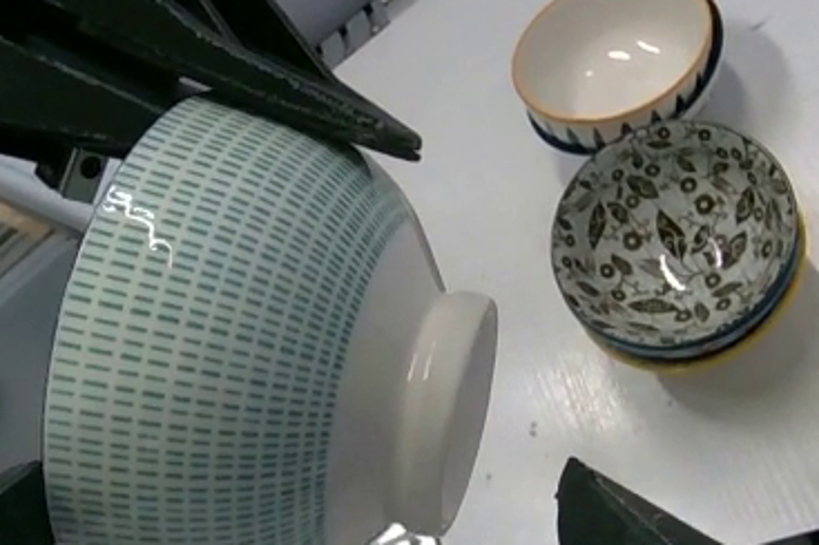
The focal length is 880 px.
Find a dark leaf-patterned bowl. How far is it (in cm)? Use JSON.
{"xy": [677, 249], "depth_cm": 47.8}
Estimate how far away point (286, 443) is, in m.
0.14
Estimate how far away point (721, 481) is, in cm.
46.5
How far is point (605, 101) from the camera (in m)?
0.53
